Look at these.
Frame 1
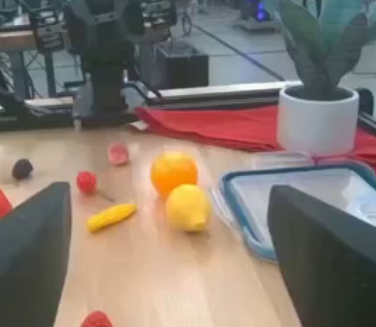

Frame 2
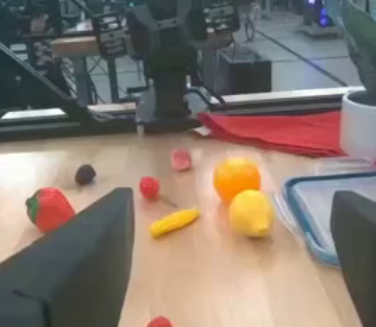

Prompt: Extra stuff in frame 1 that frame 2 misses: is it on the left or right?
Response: right

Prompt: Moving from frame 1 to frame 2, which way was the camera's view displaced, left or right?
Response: left

